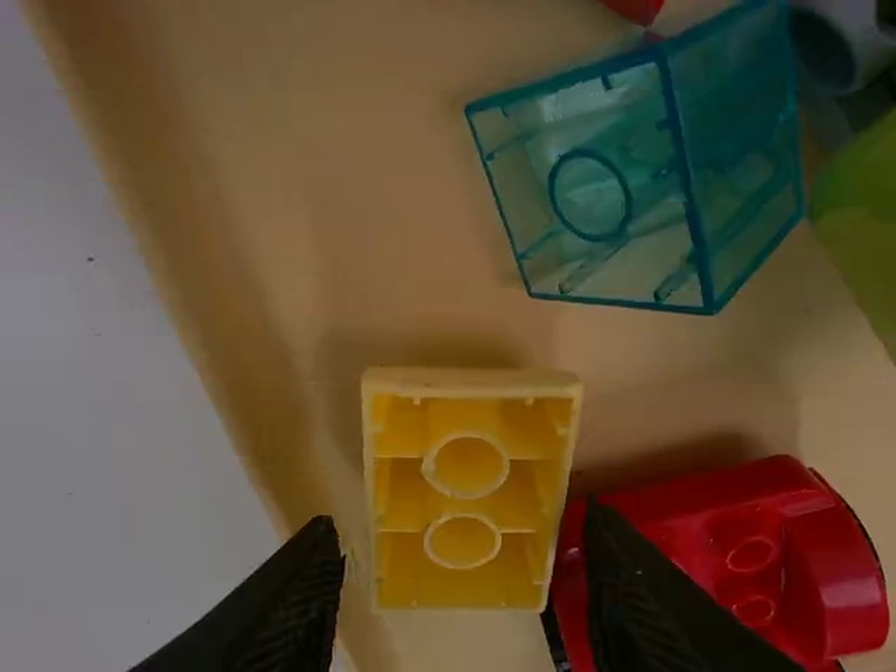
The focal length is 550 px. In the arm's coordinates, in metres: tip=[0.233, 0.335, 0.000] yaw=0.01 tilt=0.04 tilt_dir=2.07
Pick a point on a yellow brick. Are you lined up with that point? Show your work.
Yellow brick: pixel (468, 559)
Going straight down, the gripper lands at: (463, 539)
Error right in the picture ≈ 0.001 m
Error up in the picture ≈ -0.001 m
Picture right, in the arm's axes = (cos(yaw), sin(yaw)) = (cos(0.01), sin(0.01)) = (1.000, 0.010)
Picture up, in the arm's axes = (-sin(yaw), cos(yaw)) = (-0.010, 1.000)
Move = error right × picture right + error up × picture up = 0.001 × (1.000, 0.010) + (-0.001) × (-0.010, 1.000) = (0.001, -0.001) m
Target = tip + move = (0.233, 0.335) + (0.001, -0.001) = (0.234, 0.334) m
Distance to move = √(0.001² + (-0.001)²) = 0.001 m
Lined up (within 0.02 m)? 0.001 < 0.02, so yes
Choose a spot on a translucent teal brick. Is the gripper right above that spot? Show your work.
Translucent teal brick: pixel (601, 198)
Going straight down, the gripper lands at: (463, 539)
Error right in the picture ≈ 0.019 m
Error up in the picture ≈ 0.058 m
Picture right, in the arm's axes = (cos(yaw), sin(yaw)) = (cos(0.01), sin(0.01)) = (1.000, 0.010)
Picture up, in the arm's axes = (-sin(yaw), cos(yaw)) = (-0.010, 1.000)
Move = error right × picture right + error up × picture up = 0.019 × (1.000, 0.010) + 0.058 × (-0.010, 1.000) = (0.018, 0.058) m
Target = tip + move = (0.233, 0.335) + (0.018, 0.058) = (0.251, 0.393) m
Distance to move = √(0.018² + 0.058²) = 0.061 m
Lined up (within 0.02 m)? 0.061 ≥ 0.02, so no
